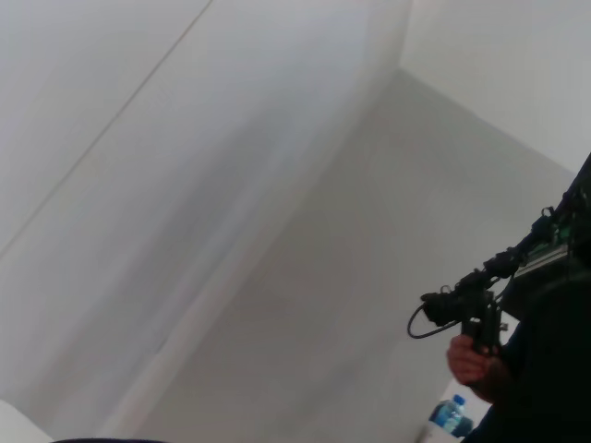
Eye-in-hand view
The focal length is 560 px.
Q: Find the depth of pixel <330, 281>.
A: Roughly 62.4 inches.
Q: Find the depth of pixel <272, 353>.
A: Roughly 59.9 inches.
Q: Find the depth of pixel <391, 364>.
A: Roughly 61.2 inches.
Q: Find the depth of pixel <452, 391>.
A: Roughly 63.3 inches.
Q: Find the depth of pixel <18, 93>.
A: Roughly 18.9 inches.
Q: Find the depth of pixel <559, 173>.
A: Roughly 68.2 inches.
